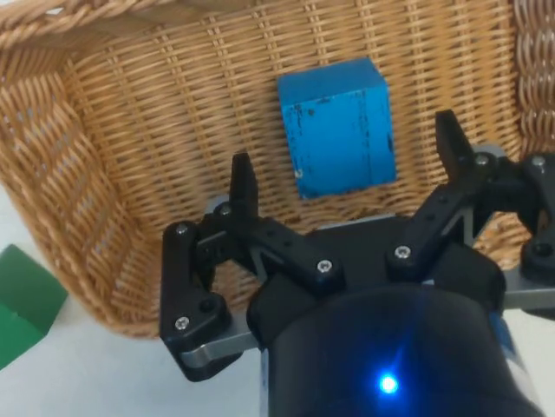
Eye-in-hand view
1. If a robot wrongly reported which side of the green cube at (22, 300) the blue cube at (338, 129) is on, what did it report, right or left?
Left.
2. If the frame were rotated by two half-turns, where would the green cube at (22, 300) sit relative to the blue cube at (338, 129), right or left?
Left.
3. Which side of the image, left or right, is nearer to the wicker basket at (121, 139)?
Left.
